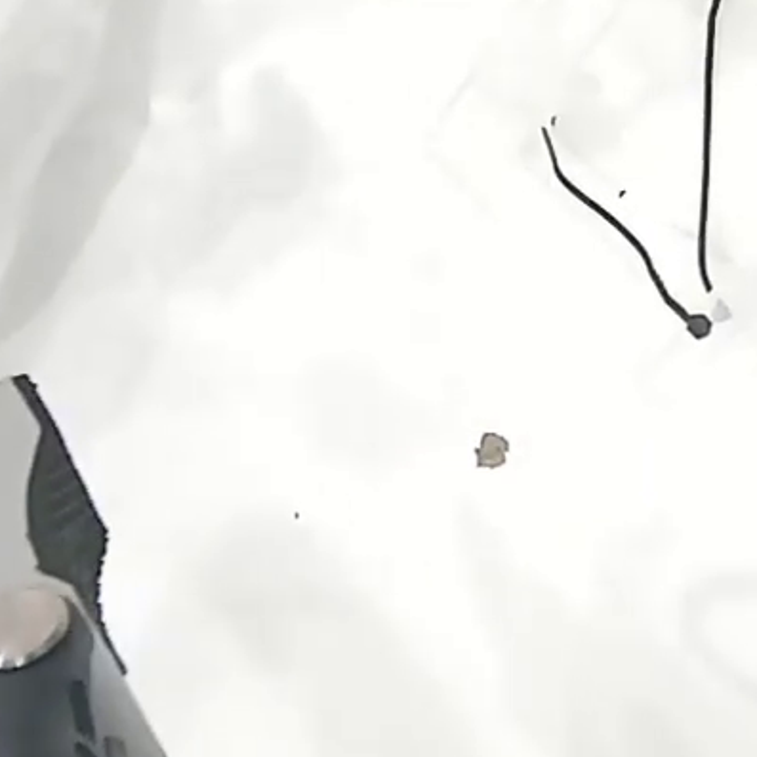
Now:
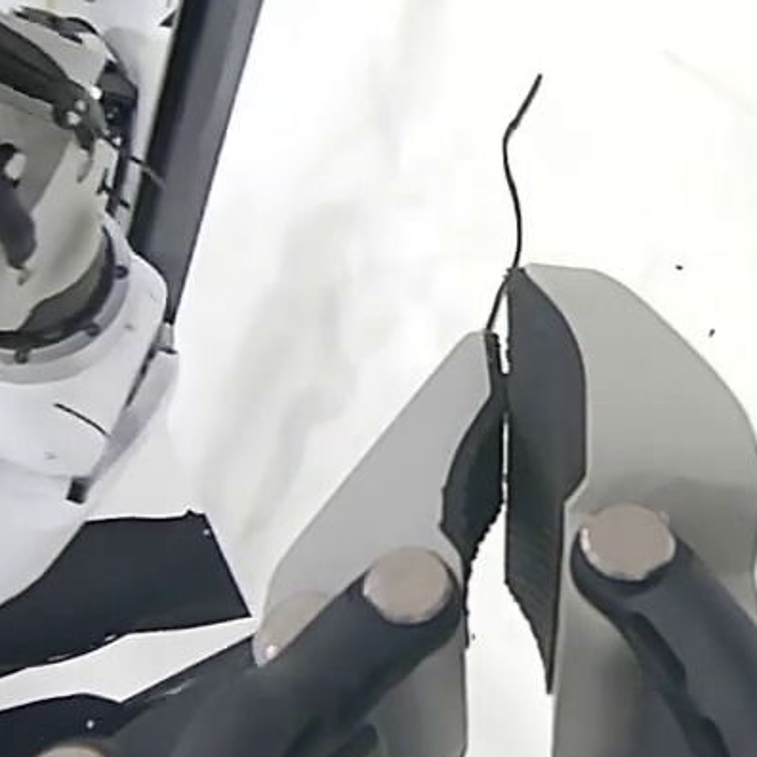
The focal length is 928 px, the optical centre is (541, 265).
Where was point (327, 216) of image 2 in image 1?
[105, 12]
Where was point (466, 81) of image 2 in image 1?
out of view
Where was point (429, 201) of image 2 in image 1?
[255, 5]
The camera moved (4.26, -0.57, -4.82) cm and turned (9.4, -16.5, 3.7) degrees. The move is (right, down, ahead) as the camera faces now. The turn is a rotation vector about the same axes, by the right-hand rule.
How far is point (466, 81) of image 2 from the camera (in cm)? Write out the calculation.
Same point in image 1: out of view, so can't triangulate
Depth by eye ≈ 39.9 cm
